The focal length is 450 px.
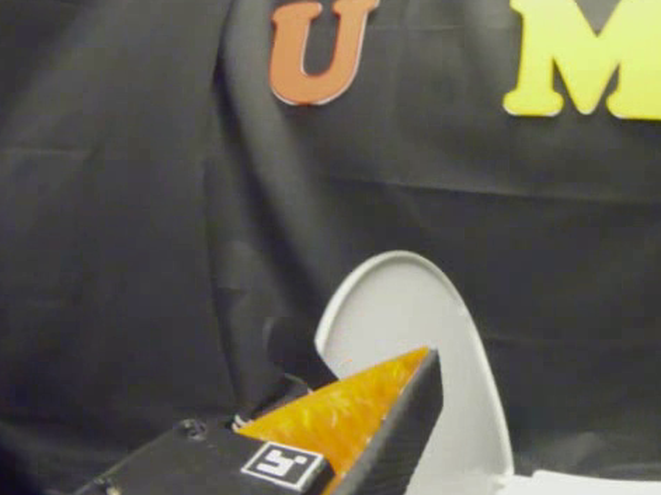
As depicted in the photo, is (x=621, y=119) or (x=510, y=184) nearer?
(x=621, y=119)

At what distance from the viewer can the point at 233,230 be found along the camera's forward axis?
1.368 m

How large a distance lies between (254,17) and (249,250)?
0.785 meters

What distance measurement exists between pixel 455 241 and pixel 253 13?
998mm

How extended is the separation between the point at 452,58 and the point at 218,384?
49.73 inches

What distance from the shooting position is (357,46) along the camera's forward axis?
1.111 metres

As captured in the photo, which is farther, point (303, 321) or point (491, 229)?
point (303, 321)

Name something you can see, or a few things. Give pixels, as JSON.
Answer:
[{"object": "black cloth wall", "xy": [76, 227]}, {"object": "white plastic oval toilet lid", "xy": [409, 312]}]

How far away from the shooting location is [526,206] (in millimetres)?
942

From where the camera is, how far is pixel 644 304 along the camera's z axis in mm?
845

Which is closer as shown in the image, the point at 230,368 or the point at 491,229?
the point at 491,229

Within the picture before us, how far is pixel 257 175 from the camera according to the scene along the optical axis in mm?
1285

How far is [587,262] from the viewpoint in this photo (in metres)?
0.895

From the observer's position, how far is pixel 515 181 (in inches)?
37.01

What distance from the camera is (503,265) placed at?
1.007 metres

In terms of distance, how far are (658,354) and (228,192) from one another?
4.190ft

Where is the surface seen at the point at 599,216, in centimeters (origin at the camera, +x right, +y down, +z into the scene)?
(58.1, -7.0, 85.4)

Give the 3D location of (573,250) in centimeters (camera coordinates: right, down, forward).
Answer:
(53.7, 1.5, 90.6)
